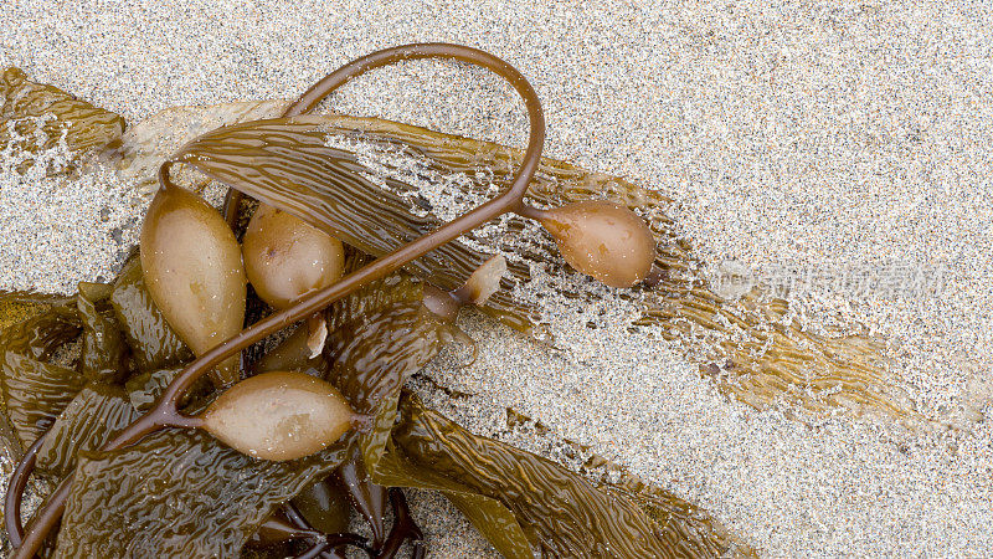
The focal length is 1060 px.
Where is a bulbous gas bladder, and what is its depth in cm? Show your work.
Location: (195, 272)
Edge pixels: (165, 183), (230, 381)
Size in the image = sqrt((230 - 165)^2 + (381 - 183)^2) = 208 px
Physical size ≈ 7.8 cm
Depth = focal length * physical size / size in the image = 1060 * 7.8 / 208 = 39.8 cm
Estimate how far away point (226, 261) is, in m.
0.399
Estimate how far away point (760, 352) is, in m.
0.432
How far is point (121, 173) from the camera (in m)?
0.446
